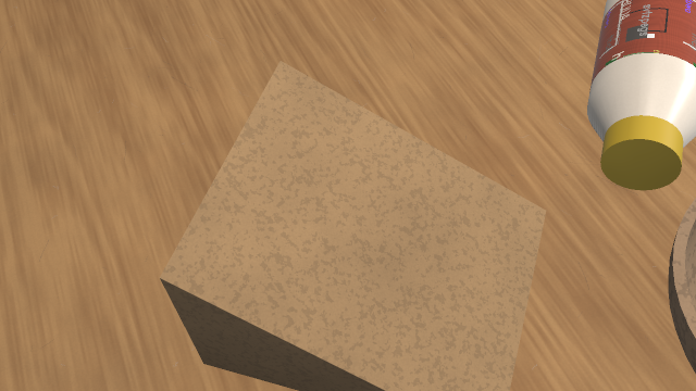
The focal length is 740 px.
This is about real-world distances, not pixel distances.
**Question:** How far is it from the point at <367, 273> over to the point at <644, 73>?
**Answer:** 0.14 m.

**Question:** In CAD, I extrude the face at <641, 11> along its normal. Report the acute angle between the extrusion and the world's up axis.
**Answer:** 24 degrees.

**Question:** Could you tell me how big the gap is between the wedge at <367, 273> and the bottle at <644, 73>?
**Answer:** 0.03 m.

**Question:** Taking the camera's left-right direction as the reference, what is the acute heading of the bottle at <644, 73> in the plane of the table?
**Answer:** 72 degrees.

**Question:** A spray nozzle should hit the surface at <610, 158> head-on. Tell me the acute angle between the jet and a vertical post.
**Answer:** 90 degrees.

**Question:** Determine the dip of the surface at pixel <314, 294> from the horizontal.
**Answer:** 29 degrees.

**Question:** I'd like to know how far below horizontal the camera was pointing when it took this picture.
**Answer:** 51 degrees.

